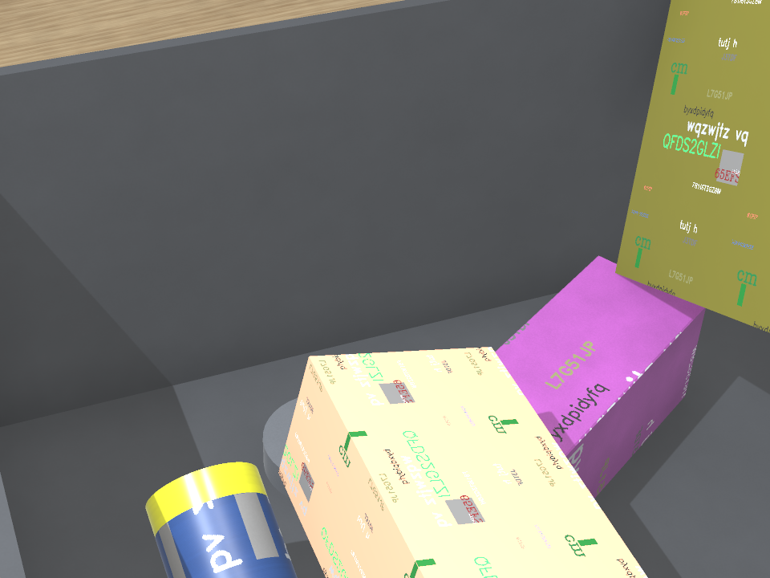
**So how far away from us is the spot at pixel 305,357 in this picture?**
The depth is 0.813 m.

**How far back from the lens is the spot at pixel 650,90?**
Around 0.787 m.

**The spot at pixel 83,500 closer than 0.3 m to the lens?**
No.

